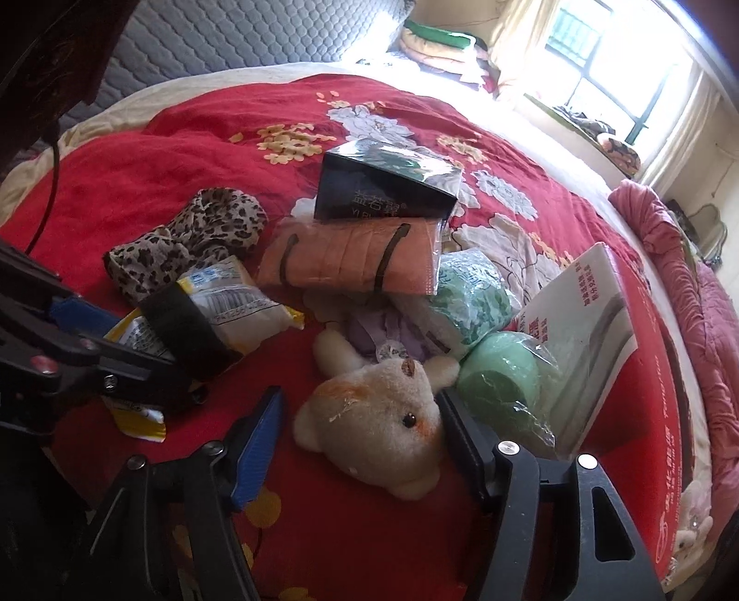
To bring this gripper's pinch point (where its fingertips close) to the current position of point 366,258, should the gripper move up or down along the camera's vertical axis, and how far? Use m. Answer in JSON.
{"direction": "up", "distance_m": 0.062}

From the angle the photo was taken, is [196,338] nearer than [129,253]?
Yes

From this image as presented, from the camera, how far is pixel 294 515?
8.9 centimetres

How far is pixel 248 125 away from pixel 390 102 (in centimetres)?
30.9

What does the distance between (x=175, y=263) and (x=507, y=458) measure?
165 millimetres

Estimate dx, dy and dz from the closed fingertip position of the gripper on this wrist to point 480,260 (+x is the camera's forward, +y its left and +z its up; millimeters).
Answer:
(28, -67, 70)

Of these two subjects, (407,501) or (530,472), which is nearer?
(530,472)

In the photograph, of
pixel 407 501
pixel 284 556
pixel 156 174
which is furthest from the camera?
pixel 156 174

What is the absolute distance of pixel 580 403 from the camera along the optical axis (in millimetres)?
87

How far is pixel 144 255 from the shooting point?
115 mm

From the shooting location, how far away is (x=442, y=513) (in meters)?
0.10

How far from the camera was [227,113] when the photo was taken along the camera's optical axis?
25.0 cm

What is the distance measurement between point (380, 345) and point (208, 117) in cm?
33.8

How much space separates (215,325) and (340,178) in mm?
98

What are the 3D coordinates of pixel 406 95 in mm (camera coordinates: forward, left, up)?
(463, -89, 466)

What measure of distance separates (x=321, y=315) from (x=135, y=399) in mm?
99

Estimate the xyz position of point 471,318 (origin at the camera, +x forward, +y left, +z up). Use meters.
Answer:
(0.127, -0.050, -0.001)

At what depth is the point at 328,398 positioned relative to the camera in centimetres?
9.8

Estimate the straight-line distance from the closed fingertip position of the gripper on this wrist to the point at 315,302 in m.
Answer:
0.06

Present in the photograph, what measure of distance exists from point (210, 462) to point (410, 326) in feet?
0.33

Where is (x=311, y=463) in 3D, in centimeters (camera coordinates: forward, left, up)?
(10.2, 2.1, -5.9)

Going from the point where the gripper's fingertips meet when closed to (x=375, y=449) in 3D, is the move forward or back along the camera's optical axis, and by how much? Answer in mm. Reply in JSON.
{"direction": "back", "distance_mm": 42}

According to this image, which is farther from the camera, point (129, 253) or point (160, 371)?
point (129, 253)

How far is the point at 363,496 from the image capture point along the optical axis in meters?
0.10

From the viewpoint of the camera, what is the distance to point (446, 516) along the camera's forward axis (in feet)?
0.33

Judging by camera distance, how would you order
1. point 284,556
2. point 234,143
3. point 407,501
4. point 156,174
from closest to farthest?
1. point 284,556
2. point 407,501
3. point 156,174
4. point 234,143

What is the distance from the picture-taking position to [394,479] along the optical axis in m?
0.09
